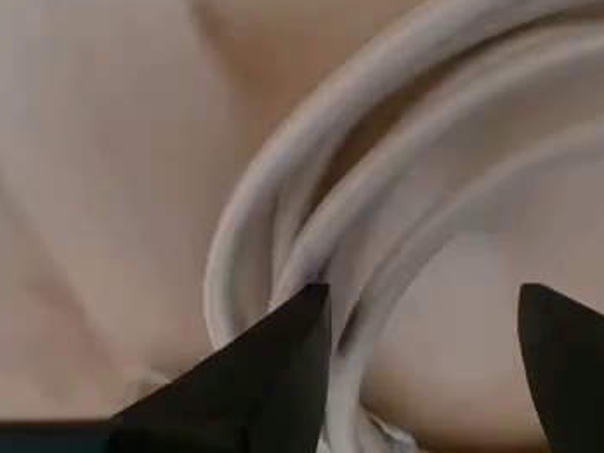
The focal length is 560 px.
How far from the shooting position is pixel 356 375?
0.13 metres

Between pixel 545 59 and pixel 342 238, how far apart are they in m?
0.05

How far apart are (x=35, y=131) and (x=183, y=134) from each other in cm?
2.6

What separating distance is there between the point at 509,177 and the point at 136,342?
90mm

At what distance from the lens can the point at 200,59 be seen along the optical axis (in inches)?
3.96

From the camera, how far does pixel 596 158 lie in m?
0.11

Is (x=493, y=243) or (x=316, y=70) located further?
(x=493, y=243)

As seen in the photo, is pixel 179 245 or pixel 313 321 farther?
pixel 179 245

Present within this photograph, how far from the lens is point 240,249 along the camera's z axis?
0.373 feet

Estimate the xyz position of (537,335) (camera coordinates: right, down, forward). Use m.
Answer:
(0.040, 0.019, 0.091)

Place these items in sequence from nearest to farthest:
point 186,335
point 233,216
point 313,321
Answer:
point 313,321, point 233,216, point 186,335

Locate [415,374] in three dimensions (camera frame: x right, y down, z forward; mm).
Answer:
(29, 37, 141)

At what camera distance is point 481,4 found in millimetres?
90

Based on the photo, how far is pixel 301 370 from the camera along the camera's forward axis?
79mm

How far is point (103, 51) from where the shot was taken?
10.0cm

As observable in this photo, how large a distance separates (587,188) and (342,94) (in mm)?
60

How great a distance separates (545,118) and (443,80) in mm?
23

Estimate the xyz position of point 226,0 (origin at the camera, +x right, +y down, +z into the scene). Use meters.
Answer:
(-0.012, -0.038, 0.096)

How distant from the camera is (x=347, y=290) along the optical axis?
0.12m

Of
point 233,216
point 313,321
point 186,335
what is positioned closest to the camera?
point 313,321

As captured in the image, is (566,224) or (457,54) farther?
(566,224)

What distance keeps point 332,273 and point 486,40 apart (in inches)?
2.21

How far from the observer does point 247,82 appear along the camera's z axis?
10.3cm
